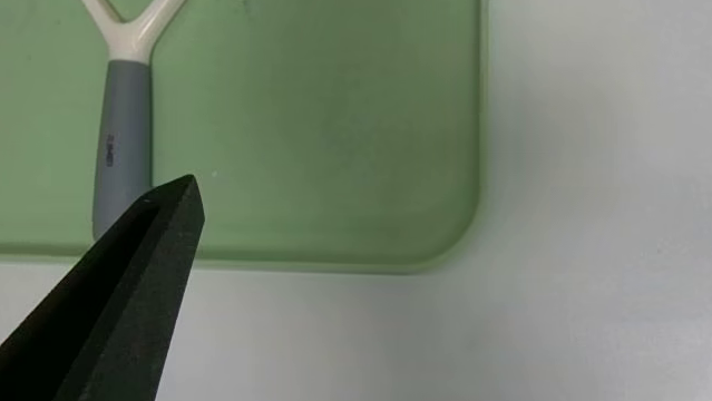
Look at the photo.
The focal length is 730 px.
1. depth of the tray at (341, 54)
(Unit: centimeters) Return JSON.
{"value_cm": 31.2}
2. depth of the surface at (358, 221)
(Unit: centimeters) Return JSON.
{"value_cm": 30.9}
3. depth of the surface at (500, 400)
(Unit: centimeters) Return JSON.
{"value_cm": 29.0}
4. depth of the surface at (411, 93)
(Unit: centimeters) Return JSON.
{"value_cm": 30.3}
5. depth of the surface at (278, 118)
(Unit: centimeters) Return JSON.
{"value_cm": 32.1}
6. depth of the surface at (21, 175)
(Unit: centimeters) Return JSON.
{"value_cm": 36.2}
